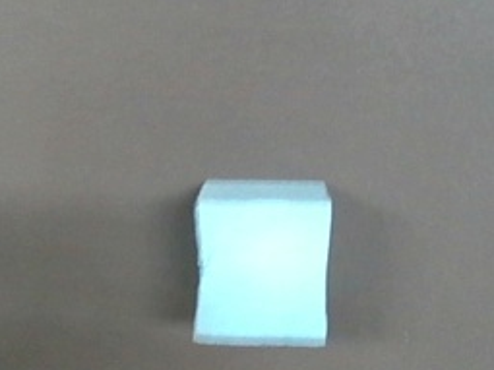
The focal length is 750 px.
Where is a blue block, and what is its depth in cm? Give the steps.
Position in the image: (262, 229)
Edges: (199, 262), (325, 264)
Size in pixels = sqrt((325 - 199)**2 + (264 - 262)**2) = 126 px
Actual size ~ 5.5 cm
Distance from the camera = focal length * actual size / size in pixels = 750 * 5.5 / 126 = 32.7 cm
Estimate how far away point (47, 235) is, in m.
0.396
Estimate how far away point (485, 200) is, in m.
0.367
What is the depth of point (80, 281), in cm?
40.0
